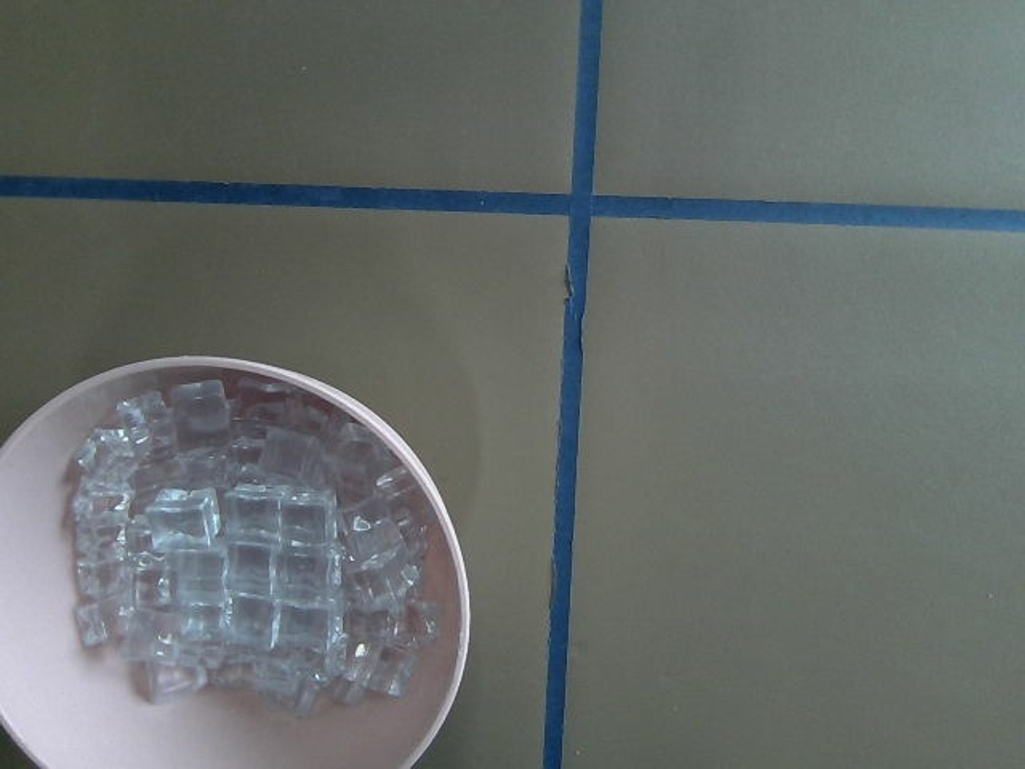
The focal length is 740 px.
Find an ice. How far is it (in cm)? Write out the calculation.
Location: (200, 407)
Edge pixels: (173, 418), (229, 411)
Apparent size = sqrt((229 - 173)**2 + (418 - 411)**2) = 56 px
Physical size ~ 2.4 cm
Distance from the camera = focal length * physical size / apparent size = 740 * 2.4 / 56 = 31.7 cm
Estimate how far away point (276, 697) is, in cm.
35.5
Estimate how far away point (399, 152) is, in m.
0.36
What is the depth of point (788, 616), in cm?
39.0
